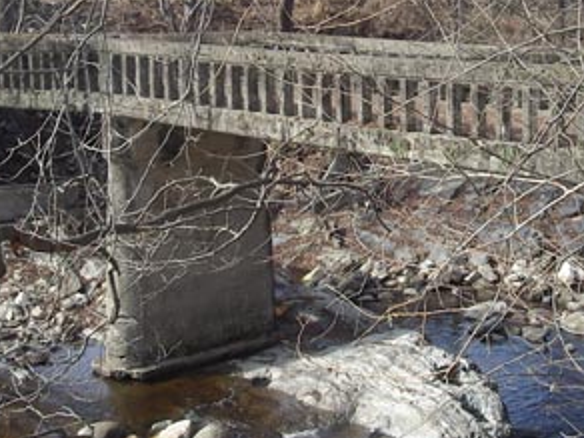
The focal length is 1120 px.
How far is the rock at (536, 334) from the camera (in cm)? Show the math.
Opposite edges: (520, 332), (549, 335)
Physical size ≈ 37.0 cm
Size in pixels = sqrt((549 - 520)^2 + (335 - 332)^2) = 29 px
Distance from the camera = focal length * physical size / size in pixels = 1120 * 37.0 / 29 = 1429.0 cm
